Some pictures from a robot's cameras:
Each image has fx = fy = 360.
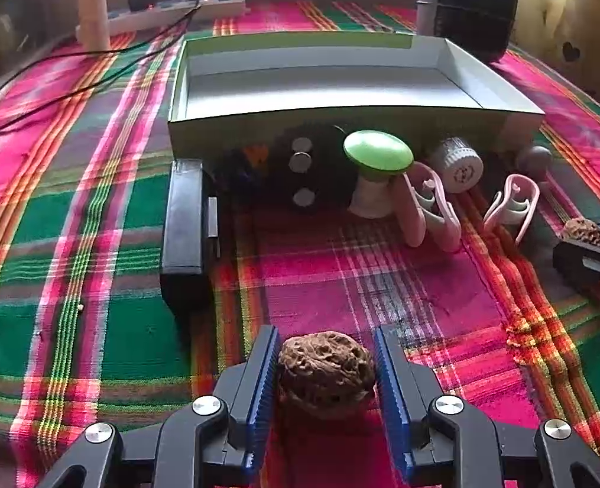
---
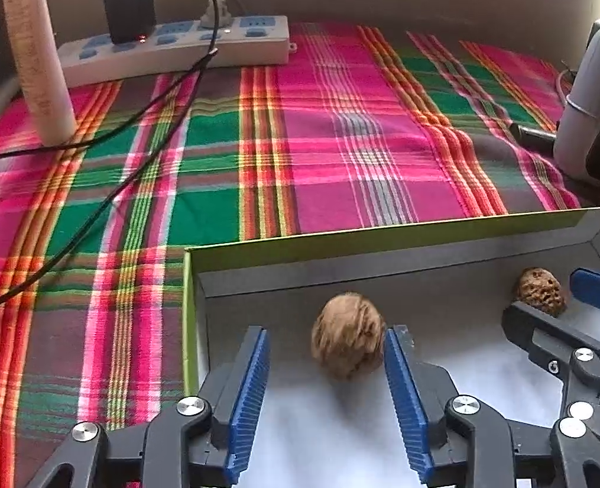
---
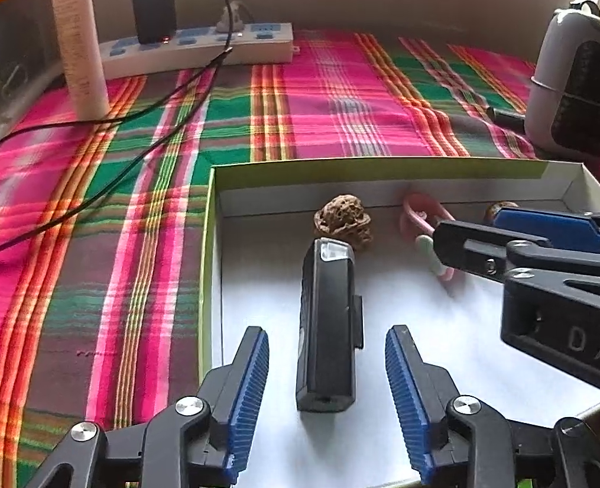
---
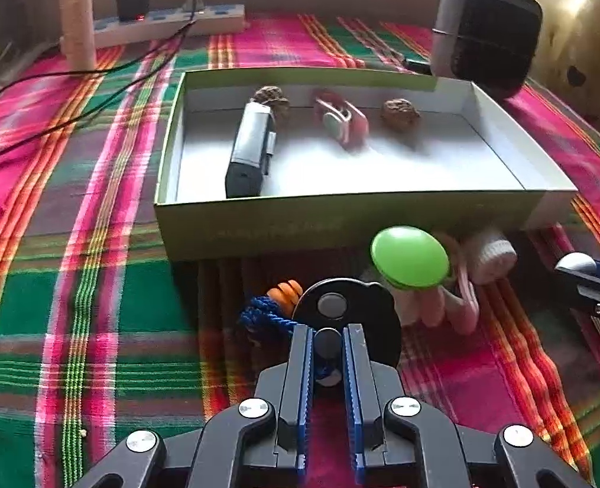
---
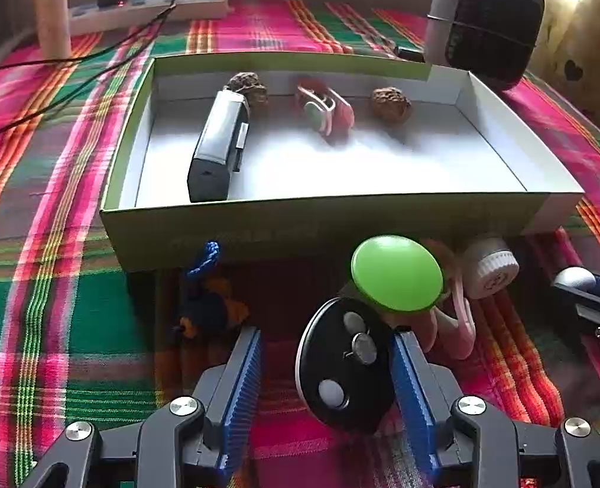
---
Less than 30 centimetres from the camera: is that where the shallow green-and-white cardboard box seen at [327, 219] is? yes
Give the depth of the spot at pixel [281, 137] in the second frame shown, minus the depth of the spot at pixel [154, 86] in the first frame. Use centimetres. -4.4 centimetres
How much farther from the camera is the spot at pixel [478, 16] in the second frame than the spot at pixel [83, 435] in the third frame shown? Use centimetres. 34.5 centimetres
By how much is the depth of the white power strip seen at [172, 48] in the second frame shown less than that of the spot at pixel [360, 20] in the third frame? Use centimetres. 18.8 centimetres
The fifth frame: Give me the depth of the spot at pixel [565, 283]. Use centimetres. about 14.1 centimetres
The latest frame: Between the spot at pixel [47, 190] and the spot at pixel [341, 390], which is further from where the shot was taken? the spot at pixel [47, 190]
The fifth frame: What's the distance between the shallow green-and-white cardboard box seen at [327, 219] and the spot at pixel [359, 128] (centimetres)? about 11.7 centimetres
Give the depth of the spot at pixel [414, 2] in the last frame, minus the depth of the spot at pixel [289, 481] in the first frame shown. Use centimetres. 44.1 centimetres
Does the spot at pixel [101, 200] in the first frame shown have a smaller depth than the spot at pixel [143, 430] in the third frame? no
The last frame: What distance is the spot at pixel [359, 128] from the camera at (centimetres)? about 22.6 centimetres
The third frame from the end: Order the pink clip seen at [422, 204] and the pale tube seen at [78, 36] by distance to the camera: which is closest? the pink clip
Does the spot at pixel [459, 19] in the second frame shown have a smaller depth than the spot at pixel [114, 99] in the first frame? no
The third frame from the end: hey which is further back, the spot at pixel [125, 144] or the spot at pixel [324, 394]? the spot at pixel [125, 144]
